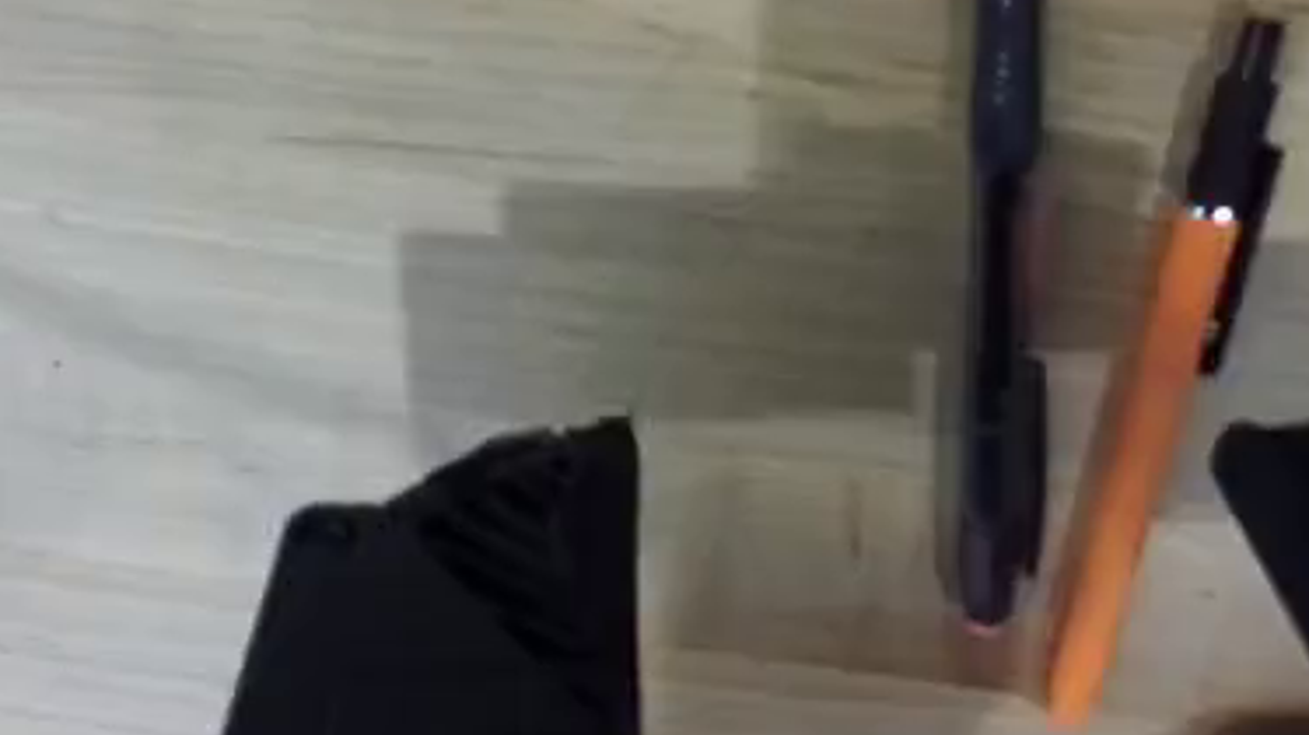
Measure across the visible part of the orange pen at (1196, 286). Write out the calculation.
Real size ≈ 14.2 cm
Edge pixels: (1061, 722), (1279, 24)
Apparent size = √((1279 − 1061)² + (722 − 24)²) = 731 px
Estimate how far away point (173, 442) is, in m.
0.242
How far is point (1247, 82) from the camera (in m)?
0.213
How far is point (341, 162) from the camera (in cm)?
22.2
